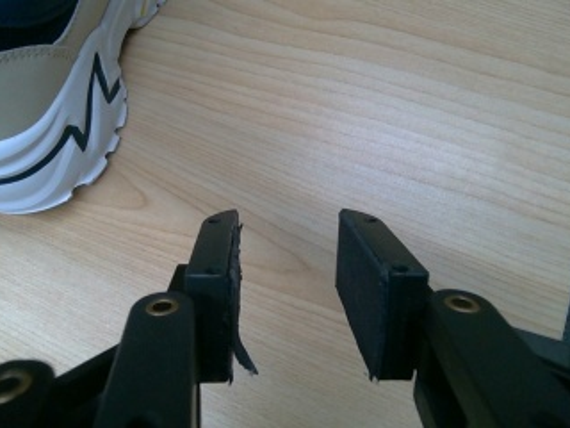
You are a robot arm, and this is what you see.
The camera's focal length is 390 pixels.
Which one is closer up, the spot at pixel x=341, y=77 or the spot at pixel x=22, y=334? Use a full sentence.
Depth-wise, of the spot at pixel x=341, y=77 and the spot at pixel x=22, y=334, the nearer is the spot at pixel x=22, y=334.
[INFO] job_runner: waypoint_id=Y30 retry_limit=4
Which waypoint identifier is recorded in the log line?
The recorded waypoint identifier is Y30.
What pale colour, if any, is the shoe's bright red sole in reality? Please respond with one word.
White.
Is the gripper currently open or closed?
It is open.
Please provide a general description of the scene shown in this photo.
The photo shows a light wood-grain surface viewed from above, with part of a shoe at the upper left. Two black gripper fingers extend into view from the lower edge, and the left one has a frayed inner pad.
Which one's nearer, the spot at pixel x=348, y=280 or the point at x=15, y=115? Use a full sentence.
Of the spot at pixel x=348, y=280 and the point at x=15, y=115, the lower depth value goes to the spot at pixel x=348, y=280.
